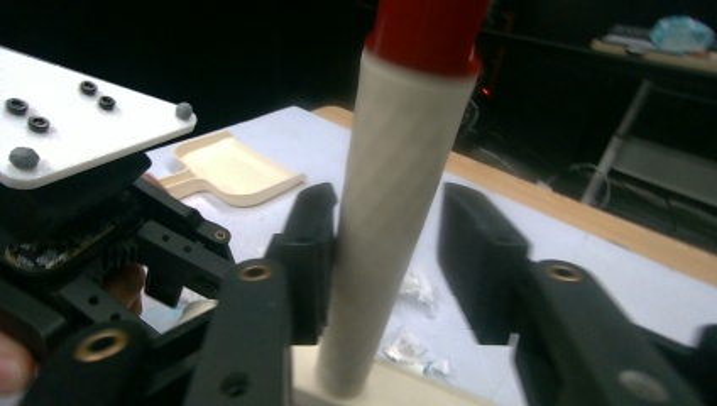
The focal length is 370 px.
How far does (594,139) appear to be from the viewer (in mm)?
1537

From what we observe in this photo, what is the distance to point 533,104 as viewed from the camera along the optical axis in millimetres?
1744

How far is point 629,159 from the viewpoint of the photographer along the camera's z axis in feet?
4.73

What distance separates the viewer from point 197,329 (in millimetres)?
68

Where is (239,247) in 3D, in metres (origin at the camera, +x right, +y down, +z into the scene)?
(-0.118, 0.044, 0.367)

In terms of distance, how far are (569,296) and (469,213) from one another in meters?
0.03

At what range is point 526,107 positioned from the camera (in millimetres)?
1776

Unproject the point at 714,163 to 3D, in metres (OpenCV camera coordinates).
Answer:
(1.266, -0.145, 1.293)

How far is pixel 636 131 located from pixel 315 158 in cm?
143.6

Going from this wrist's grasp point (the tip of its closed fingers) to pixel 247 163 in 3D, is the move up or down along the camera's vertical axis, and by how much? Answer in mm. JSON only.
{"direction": "up", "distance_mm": 64}

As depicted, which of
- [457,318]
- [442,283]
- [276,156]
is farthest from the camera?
[276,156]

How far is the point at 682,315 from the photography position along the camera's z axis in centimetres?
32.7

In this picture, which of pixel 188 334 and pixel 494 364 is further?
pixel 494 364

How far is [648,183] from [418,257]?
1534 mm

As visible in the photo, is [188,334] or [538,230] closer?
[188,334]

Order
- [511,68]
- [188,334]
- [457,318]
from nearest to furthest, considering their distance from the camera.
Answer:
[188,334]
[457,318]
[511,68]

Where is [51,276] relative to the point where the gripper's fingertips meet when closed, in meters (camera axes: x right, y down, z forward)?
(-0.114, 0.017, 0.013)

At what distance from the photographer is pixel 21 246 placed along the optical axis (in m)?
0.12

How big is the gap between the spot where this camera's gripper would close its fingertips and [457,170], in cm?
46.4

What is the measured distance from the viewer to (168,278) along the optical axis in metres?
0.17

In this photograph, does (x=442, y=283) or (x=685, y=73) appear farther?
(x=685, y=73)

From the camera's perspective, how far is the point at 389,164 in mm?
73

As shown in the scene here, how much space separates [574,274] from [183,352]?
7.3 cm

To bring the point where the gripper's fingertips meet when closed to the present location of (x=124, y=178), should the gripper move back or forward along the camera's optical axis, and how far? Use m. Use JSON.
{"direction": "forward", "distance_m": 0.028}

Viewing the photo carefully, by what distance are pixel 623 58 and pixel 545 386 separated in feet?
3.72

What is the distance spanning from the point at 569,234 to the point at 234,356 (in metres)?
0.45

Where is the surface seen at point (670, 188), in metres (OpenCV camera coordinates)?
(1.207, -0.059, 1.401)
